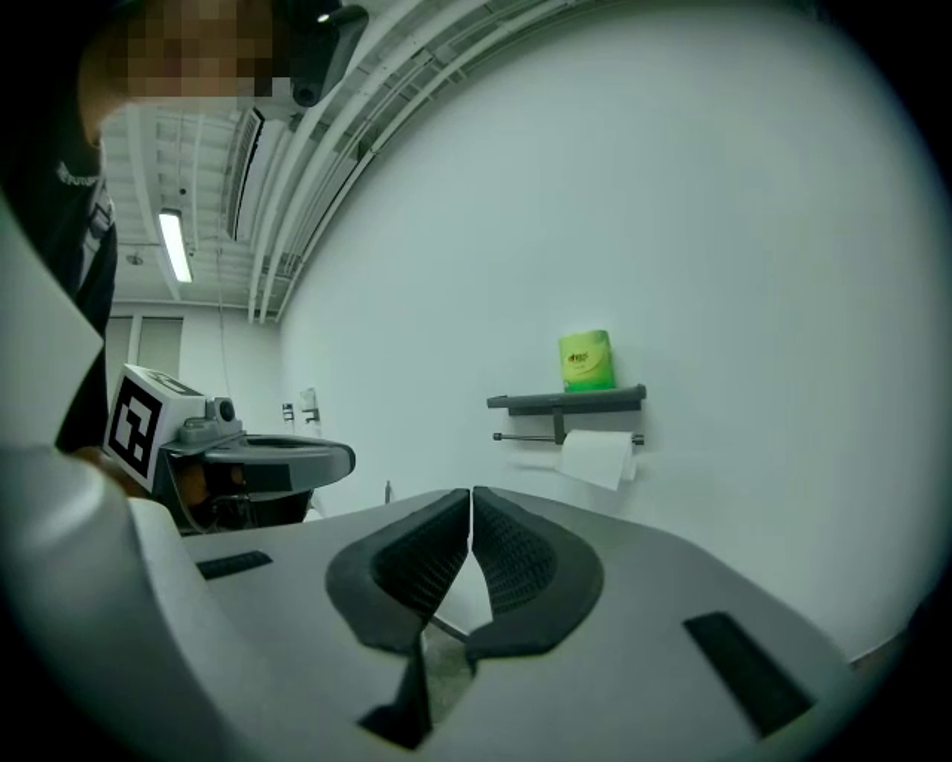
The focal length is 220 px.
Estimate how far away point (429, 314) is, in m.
0.70
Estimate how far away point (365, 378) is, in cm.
97.7
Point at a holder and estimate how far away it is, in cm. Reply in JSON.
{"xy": [565, 401], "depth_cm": 35.9}
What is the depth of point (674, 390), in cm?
32.4
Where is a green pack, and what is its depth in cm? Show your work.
Position in the image: (585, 360)
Endpoints: (561, 363), (612, 359)
Size in the image = √((612 - 561)² + (363 - 359)²) = 51 px
Real size ≈ 8.7 cm
Distance from the camera = focal length × real size / size in the image = 220 × 8.7 / 51 = 37.5 cm
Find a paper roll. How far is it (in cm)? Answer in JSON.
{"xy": [598, 459], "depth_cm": 32.3}
